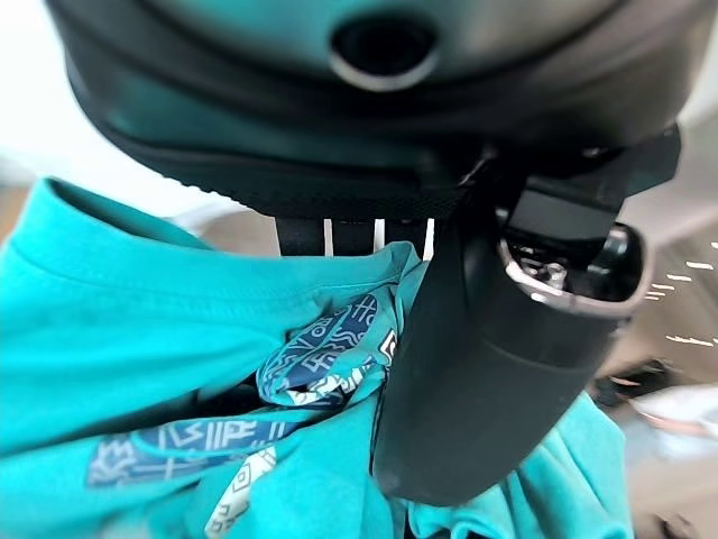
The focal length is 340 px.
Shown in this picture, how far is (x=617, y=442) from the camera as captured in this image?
123 millimetres

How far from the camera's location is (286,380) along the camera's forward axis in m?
0.088

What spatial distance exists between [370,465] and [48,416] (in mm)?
78

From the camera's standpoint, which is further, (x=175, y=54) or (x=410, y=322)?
(x=410, y=322)

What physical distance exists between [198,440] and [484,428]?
0.068m

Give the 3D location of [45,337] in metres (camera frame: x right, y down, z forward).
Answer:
(-0.075, 0.013, 0.077)

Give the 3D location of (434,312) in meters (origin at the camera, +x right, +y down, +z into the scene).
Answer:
(0.011, 0.005, 0.062)

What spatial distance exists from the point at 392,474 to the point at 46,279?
0.298 feet

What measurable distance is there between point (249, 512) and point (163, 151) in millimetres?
83

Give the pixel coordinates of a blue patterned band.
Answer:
(302, 359)

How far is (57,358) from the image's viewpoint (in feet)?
0.259

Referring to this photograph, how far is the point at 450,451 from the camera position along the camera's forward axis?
71 millimetres

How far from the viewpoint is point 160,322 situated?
0.087m

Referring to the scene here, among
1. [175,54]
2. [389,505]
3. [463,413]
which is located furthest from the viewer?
[389,505]

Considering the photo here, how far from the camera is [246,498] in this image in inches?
3.37

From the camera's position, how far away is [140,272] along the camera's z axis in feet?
0.273

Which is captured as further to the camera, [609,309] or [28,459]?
[28,459]

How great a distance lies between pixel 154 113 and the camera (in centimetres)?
4.8
